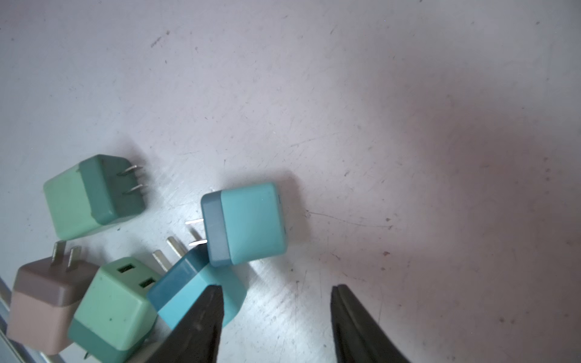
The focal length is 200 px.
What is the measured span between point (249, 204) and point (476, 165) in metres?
0.143

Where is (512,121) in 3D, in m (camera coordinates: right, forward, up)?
(0.144, 0.127, 0.035)

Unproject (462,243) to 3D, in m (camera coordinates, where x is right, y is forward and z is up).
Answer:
(0.114, 0.127, -0.036)

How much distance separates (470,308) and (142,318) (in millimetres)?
203

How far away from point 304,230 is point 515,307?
0.134m

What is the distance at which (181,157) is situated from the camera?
147 millimetres

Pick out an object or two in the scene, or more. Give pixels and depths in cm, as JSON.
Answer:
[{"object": "table", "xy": [408, 125], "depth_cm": 13.3}, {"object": "loose blue plug", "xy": [252, 223], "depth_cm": 11.6}]

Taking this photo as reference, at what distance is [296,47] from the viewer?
0.463ft

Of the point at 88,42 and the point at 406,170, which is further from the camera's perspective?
the point at 88,42

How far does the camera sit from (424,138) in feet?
0.431

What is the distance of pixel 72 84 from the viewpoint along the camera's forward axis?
15.7 cm

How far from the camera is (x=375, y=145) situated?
134 mm

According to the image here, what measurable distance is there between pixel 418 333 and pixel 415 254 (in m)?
0.046

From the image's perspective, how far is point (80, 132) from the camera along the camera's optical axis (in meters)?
0.155

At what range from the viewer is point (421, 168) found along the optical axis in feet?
0.430

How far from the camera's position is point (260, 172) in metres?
0.141
